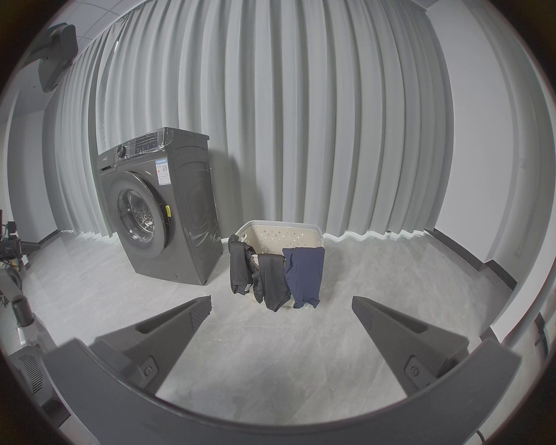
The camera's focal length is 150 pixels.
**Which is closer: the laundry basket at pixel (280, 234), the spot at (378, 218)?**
the laundry basket at pixel (280, 234)

